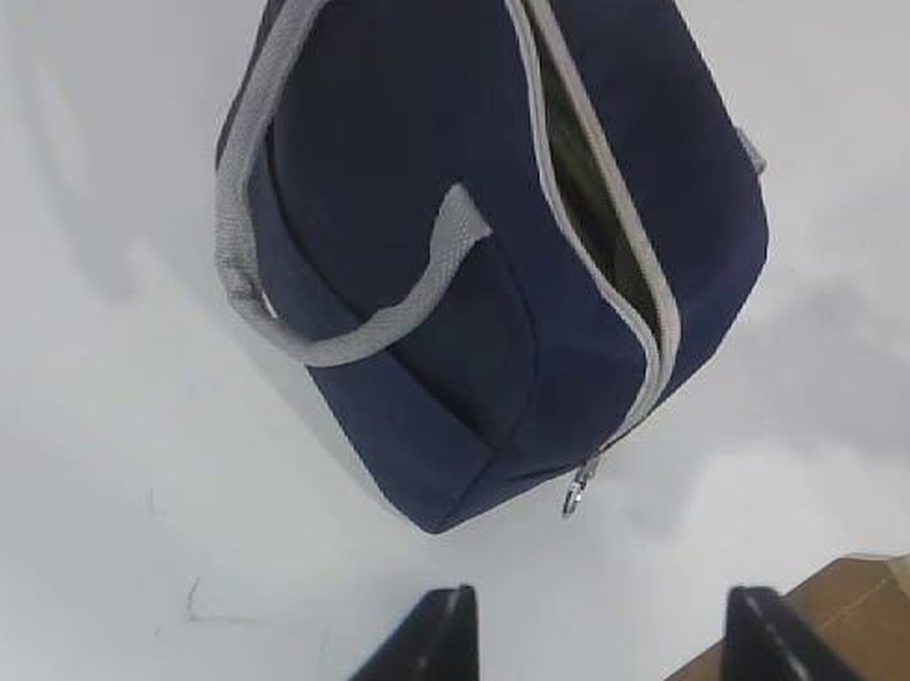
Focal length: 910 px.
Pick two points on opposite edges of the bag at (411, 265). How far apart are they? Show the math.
Actual size ≈ 21.8 cm
Edge pixels: (216, 265), (762, 265)
Size in pixels = 762 - 216 = 546 px
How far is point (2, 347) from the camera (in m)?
0.431
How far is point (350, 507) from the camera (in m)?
0.463
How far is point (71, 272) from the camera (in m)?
0.452
